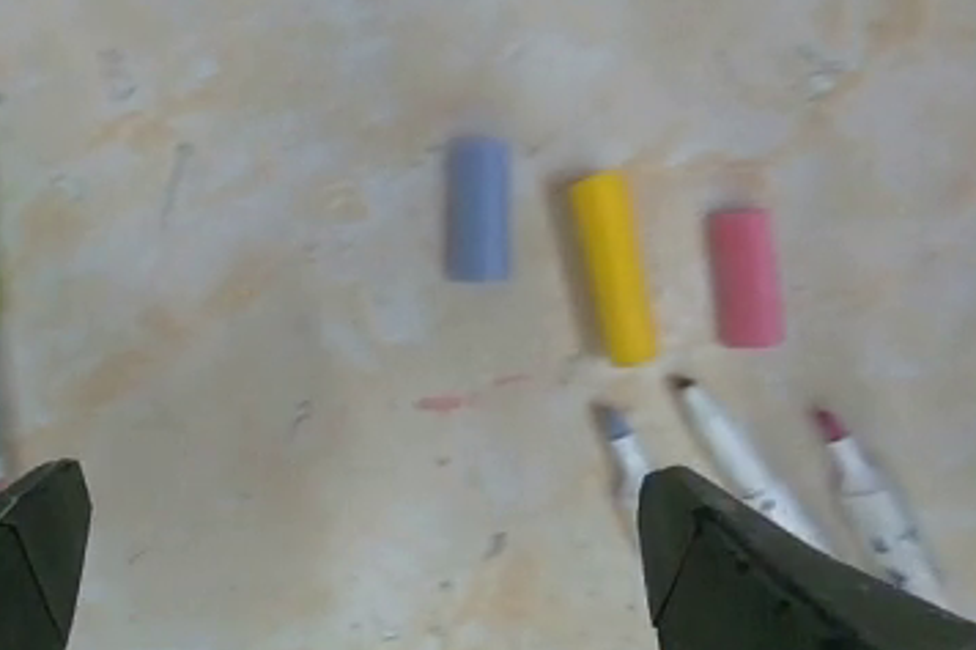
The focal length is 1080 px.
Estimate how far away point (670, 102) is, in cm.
23.8
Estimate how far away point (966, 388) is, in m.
0.25
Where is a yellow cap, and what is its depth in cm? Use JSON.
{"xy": [601, 198], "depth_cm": 22.6}
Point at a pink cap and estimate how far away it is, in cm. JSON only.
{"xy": [741, 234], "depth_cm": 23.7}
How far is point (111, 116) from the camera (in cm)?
22.4
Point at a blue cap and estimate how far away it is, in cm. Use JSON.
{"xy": [478, 163], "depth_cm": 22.7}
